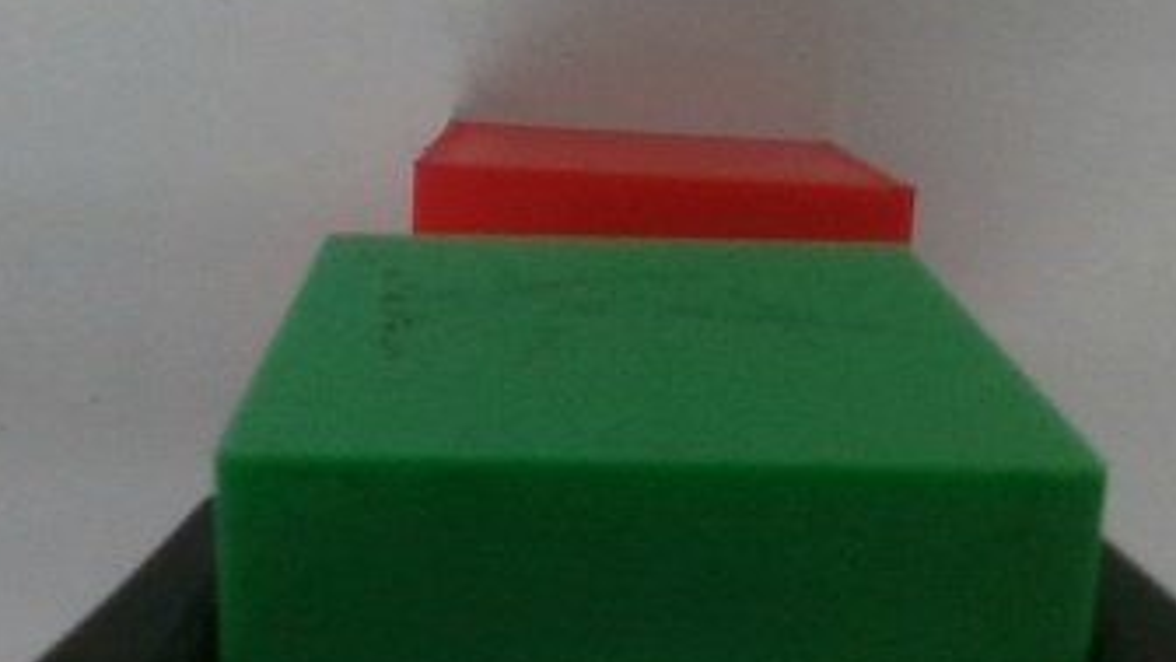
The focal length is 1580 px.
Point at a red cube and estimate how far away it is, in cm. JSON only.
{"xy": [663, 183], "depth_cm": 17.4}
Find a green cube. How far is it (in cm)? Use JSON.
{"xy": [659, 537], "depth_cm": 9.3}
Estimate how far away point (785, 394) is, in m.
0.11
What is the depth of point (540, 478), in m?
0.09
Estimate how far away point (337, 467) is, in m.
0.09
